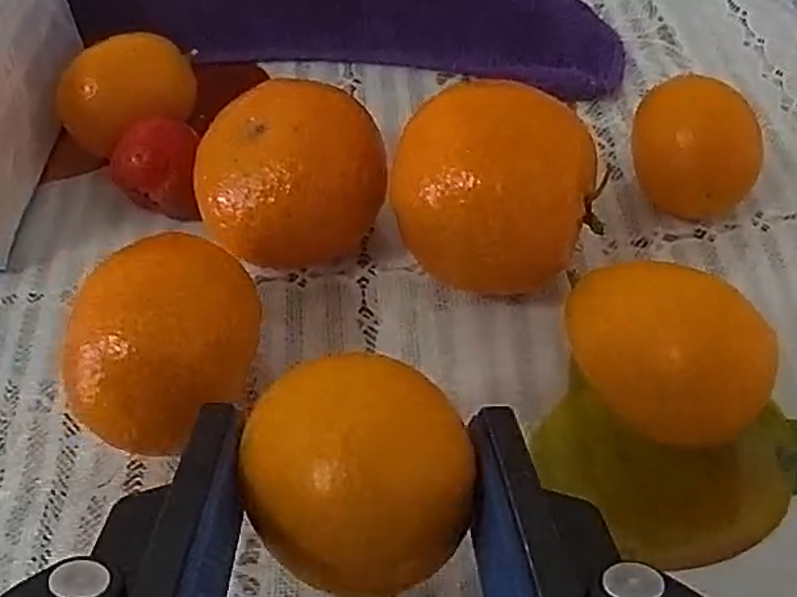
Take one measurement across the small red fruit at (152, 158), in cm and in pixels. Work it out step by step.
Real size ≈ 2.1 cm
Endpoints: (150, 207), (155, 118)
Size in pixels = sqrt((155 - 150)^2 + (207 - 118)^2) = 89 px
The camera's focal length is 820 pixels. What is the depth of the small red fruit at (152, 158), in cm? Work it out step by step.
Depth = focal length * real size / size in pixels = 820 * 2.1 / 89 = 19.3 cm
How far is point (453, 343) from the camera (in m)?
0.17
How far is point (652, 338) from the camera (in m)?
0.14
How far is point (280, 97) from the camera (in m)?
0.17
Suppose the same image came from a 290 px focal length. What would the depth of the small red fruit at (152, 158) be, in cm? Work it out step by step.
Depth = focal length * real size / size in pixels = 290 * 2.1 / 89 = 6.8 cm
